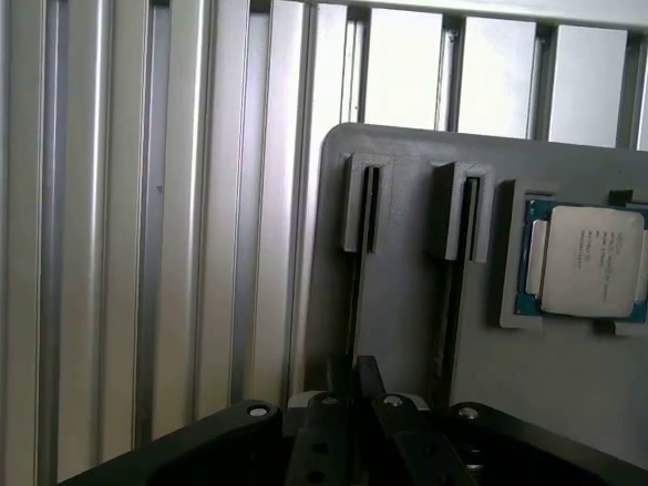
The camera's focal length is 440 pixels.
What's the range from the camera to the processor chip at (588, 260)? Give it in inches. 6.5
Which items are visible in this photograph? The photograph shows a black robotic gripper, a grey fixture with slots, a processor chip held in the fixture, and a ribbed metallic surface.
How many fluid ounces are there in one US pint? 16 US fluid ounces
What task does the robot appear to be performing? Handling computer components at a fixture
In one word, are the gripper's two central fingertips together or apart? Together
